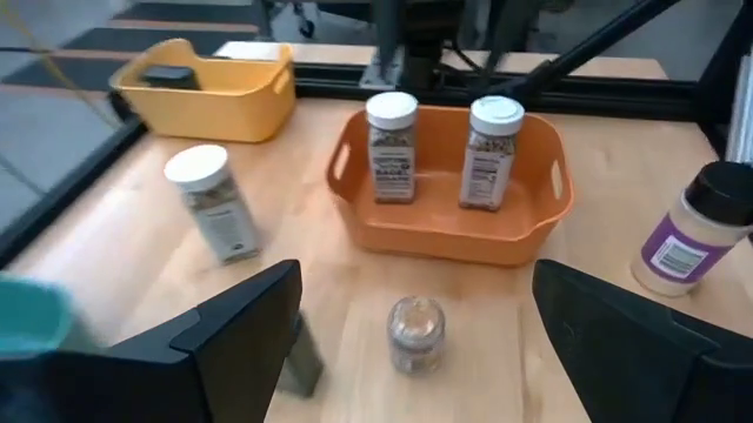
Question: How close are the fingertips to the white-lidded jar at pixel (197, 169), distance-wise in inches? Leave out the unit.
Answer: 9.7

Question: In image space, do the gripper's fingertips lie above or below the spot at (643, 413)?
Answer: above

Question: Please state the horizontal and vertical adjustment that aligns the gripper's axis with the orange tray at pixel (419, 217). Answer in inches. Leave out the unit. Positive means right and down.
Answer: (1.2, 3.1)

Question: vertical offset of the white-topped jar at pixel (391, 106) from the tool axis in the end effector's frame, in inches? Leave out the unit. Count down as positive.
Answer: -1.2

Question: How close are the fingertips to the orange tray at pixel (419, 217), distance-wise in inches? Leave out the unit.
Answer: 11.0

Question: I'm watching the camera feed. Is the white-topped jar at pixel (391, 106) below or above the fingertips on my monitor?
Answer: above

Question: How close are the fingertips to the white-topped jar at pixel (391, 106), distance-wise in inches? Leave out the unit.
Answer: 10.0

